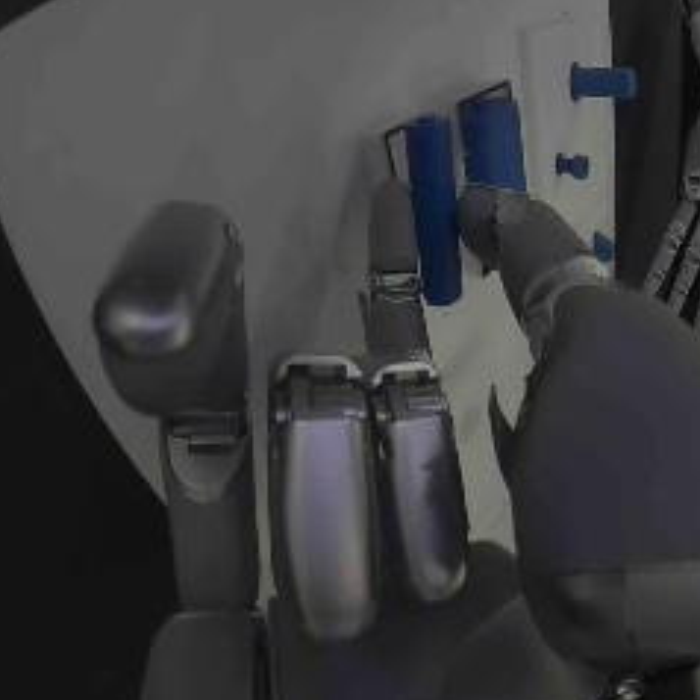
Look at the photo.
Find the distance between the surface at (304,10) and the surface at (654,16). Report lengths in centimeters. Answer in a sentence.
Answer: I'd say 49.1 cm.
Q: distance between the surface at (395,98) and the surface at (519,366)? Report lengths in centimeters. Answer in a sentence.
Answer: I get 17.2 cm.
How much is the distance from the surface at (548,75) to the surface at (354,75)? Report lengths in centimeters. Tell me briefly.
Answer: Just about 14.7 cm.
